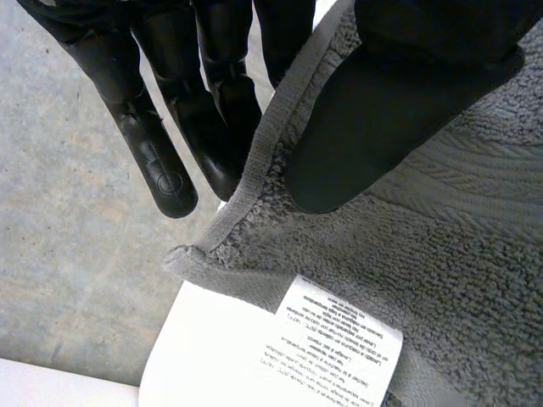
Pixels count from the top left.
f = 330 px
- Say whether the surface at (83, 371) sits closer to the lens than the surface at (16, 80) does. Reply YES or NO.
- NO.
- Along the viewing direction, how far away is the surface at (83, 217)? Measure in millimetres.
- ~509 millimetres.
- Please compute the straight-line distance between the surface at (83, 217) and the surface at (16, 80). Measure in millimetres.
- ~209 millimetres.
